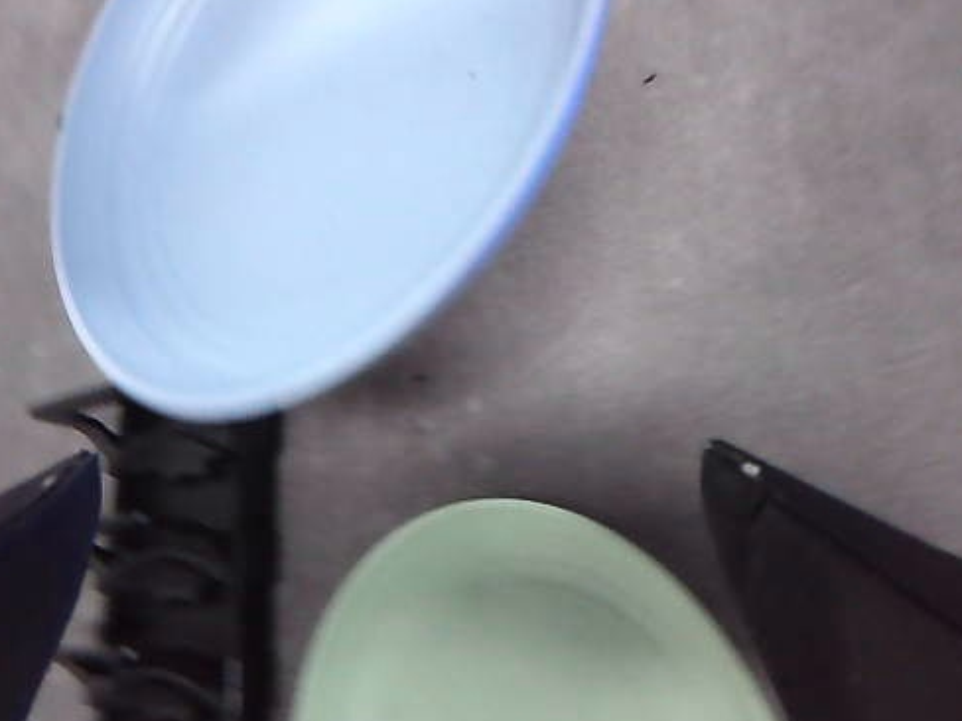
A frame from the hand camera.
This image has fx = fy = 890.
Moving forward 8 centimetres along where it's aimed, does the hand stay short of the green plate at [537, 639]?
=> yes
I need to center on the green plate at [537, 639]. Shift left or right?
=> right
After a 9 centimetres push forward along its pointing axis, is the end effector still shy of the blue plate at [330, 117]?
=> yes
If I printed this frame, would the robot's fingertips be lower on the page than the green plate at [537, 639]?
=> no
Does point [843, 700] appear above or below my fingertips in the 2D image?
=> below
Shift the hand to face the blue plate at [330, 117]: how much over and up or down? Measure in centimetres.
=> 2.3 centimetres to the left; 2.5 centimetres up
